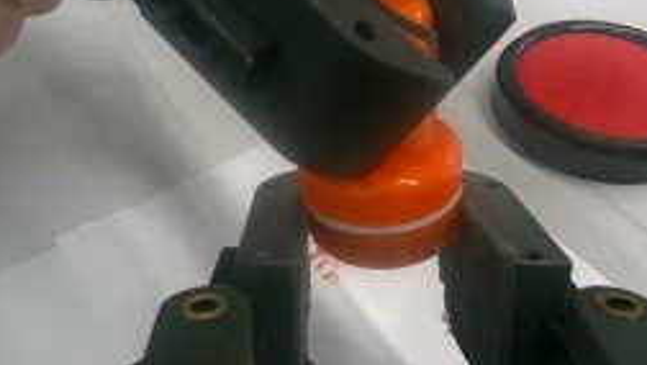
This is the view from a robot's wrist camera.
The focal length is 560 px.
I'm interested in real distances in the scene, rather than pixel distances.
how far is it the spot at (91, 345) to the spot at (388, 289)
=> Approx. 7.5 centimetres
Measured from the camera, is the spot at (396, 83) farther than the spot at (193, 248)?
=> No
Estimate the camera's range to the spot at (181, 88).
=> Approx. 20.0 centimetres
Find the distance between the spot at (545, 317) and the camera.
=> Approx. 7.0 centimetres
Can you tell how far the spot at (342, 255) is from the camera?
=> Approx. 7.9 centimetres
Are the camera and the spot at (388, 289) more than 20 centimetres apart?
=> No
